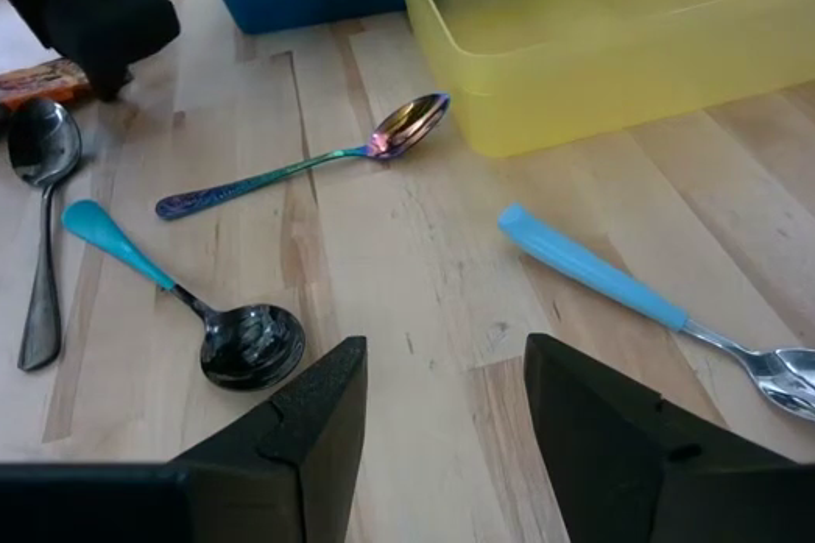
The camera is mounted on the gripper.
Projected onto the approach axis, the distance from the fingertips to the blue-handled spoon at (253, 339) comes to 8.7 cm.
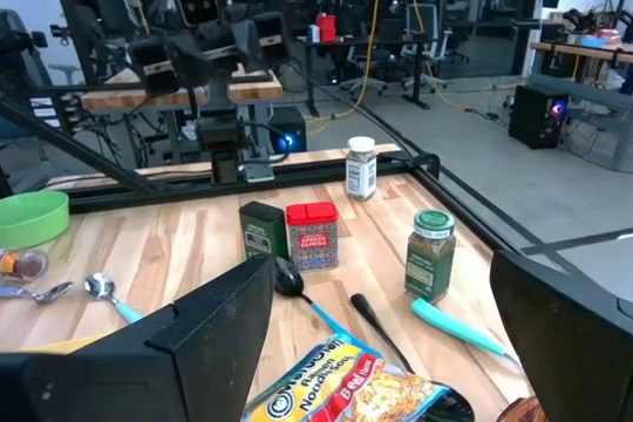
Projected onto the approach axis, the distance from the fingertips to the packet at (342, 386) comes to 13.6 cm.
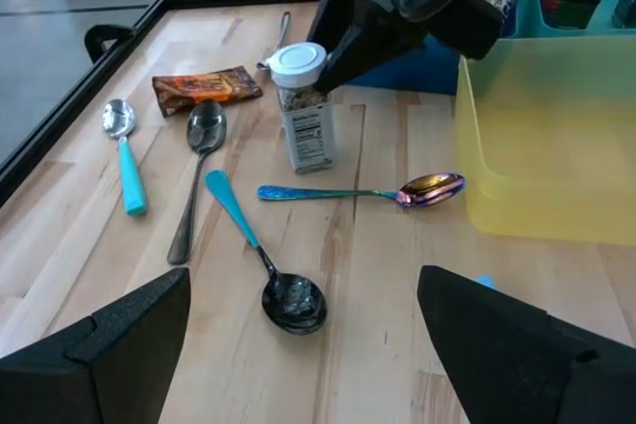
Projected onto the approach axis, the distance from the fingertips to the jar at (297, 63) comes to 21.9 cm.
